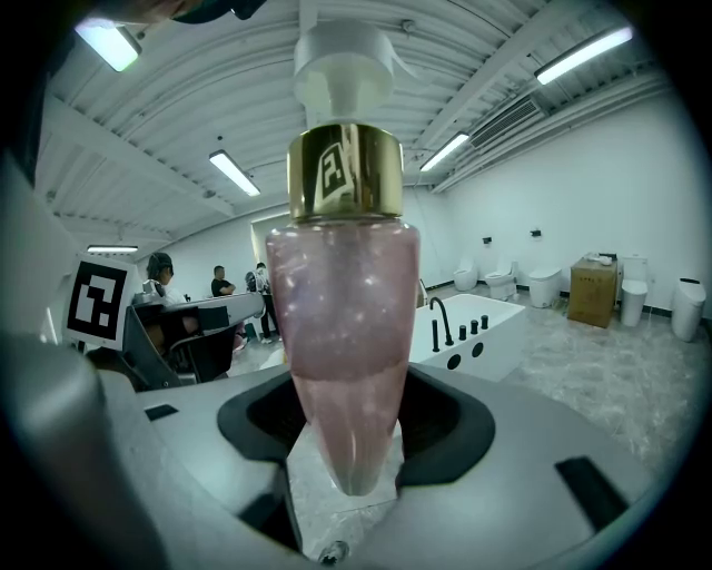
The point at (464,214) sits 3.33 meters from the camera.
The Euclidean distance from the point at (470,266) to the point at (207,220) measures 5.80 meters.
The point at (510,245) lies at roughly 2.45 meters from the camera.
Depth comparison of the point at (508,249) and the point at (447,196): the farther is the point at (447,196).
